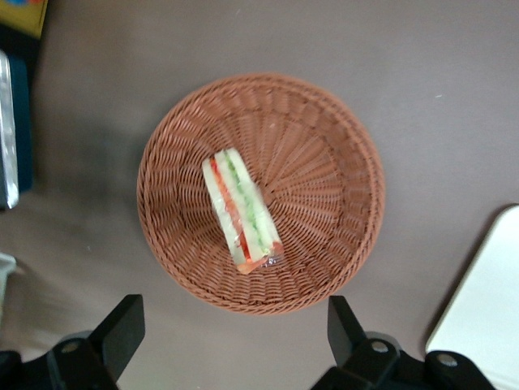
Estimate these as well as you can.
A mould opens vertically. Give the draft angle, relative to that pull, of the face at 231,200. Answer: 46°
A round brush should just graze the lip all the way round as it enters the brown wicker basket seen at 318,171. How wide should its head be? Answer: 11 in
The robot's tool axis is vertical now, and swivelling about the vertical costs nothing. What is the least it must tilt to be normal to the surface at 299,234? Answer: 4°
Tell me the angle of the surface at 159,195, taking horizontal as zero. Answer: 62°
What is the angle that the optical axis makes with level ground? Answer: 78°
